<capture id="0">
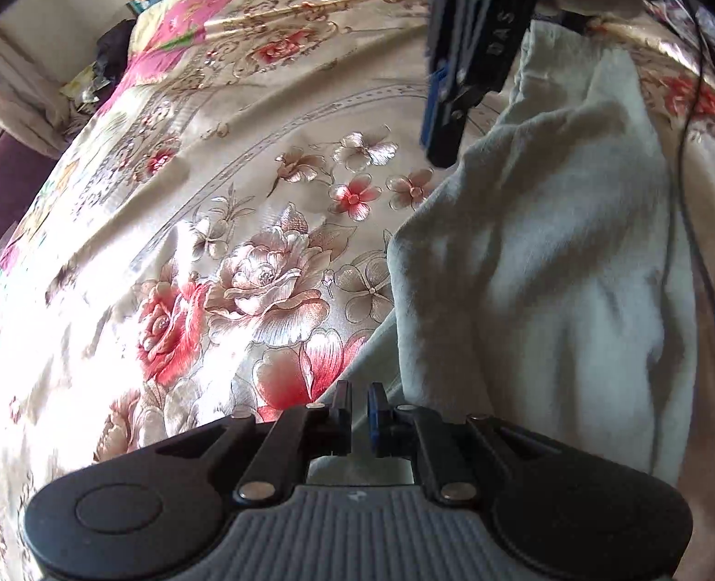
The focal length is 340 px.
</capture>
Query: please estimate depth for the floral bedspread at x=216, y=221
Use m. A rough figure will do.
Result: 0.28 m
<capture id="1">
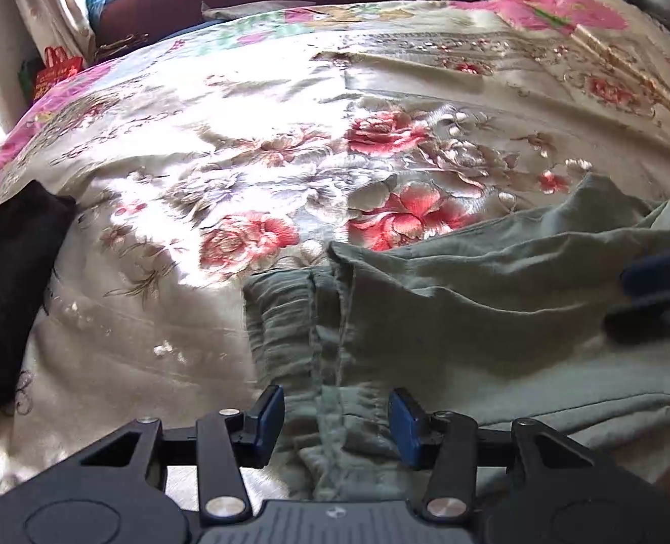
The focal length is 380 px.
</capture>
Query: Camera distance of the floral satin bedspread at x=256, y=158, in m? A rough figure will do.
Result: 0.37 m
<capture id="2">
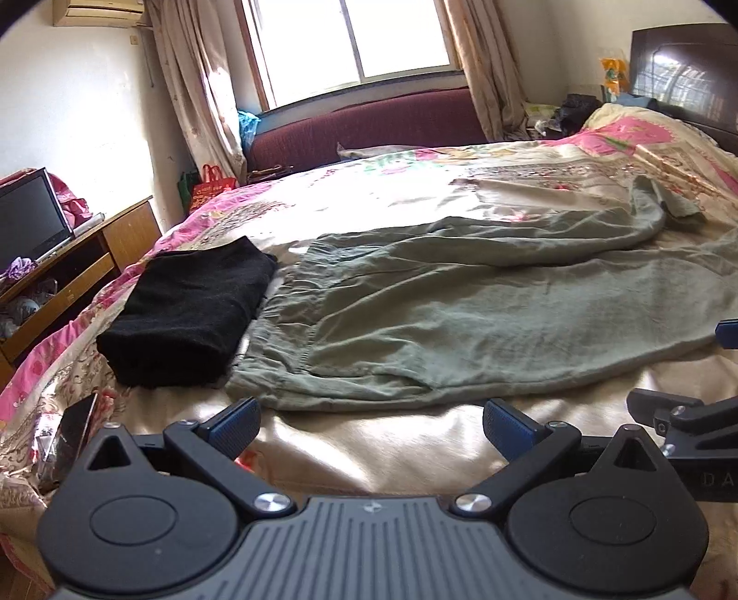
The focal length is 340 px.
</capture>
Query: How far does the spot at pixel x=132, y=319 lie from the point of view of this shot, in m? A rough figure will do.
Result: 0.36 m
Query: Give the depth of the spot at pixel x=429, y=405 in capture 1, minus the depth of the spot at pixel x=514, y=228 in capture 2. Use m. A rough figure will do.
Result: -0.25 m
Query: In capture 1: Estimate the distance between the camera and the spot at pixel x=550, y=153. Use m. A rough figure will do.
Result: 0.34 m
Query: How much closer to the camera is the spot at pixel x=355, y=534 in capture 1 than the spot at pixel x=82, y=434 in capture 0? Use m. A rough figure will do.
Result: 0.17 m
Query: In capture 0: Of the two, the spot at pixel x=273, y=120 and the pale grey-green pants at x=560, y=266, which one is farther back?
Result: the spot at pixel x=273, y=120
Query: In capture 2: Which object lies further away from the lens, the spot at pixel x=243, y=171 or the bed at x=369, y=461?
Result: the spot at pixel x=243, y=171
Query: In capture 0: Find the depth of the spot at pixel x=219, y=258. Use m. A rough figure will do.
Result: 0.26 m
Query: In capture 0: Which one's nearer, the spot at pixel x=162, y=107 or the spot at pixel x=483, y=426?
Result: the spot at pixel x=483, y=426
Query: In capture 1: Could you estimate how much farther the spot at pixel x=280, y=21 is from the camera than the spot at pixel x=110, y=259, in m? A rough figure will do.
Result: 0.58 m
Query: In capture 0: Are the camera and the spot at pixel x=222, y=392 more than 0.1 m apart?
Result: yes
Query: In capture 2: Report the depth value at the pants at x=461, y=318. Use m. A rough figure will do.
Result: 0.29 m
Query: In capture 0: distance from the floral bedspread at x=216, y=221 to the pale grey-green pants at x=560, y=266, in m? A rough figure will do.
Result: 0.26 m
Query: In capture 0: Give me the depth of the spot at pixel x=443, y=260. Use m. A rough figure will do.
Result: 0.17 m
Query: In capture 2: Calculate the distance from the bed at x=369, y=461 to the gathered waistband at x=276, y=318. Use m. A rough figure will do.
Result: 0.21 m
